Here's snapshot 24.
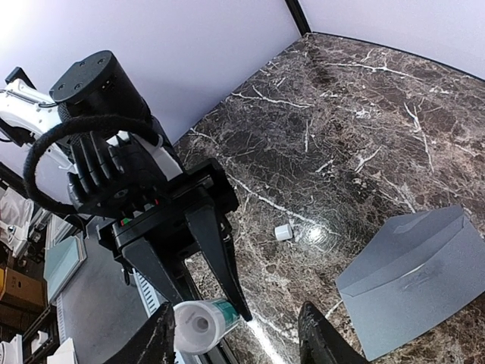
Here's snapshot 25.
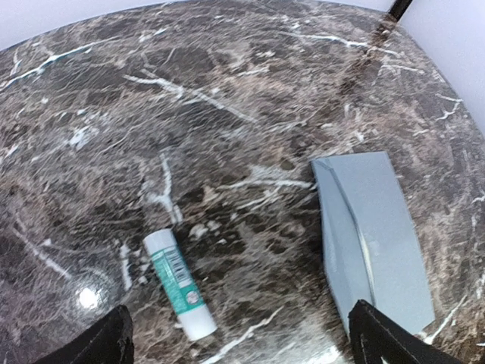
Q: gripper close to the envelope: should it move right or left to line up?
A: Right
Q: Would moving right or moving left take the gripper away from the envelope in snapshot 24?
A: Left
